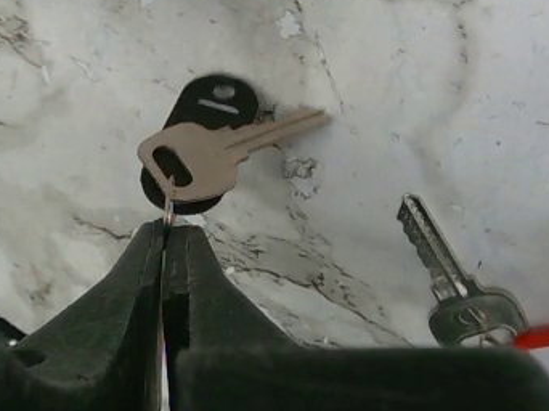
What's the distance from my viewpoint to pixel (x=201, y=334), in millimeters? Depth: 83 mm.
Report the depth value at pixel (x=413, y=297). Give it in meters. Its depth is about 0.189 m.
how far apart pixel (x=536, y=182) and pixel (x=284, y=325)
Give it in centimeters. Roughly 8.5 cm.
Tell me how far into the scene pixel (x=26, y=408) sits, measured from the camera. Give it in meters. Approximately 0.035 m.
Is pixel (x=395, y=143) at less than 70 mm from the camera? No
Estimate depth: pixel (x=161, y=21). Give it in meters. 0.179 m or so.
